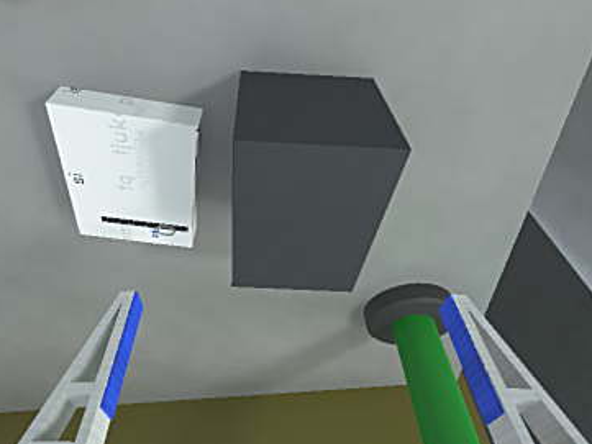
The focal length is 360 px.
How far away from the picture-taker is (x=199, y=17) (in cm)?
18.6

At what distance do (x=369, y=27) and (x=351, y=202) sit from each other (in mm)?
96

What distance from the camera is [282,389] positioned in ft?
1.748

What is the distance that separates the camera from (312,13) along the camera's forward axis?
0.191 metres

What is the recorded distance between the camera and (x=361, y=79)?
0.214 metres

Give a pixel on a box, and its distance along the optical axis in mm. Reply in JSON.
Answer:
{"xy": [310, 179], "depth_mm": 168}

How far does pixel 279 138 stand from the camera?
15.7 centimetres

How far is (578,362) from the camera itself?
227.5 cm

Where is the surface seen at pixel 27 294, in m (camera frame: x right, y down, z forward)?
(-0.280, 0.075, 0.338)

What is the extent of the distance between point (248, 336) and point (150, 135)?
0.945 ft

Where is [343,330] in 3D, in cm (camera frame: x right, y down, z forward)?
(5.2, 12.5, 41.8)

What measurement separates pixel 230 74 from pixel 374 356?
1.285ft

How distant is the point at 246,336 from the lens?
1.376ft

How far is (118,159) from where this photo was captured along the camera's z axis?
213 millimetres
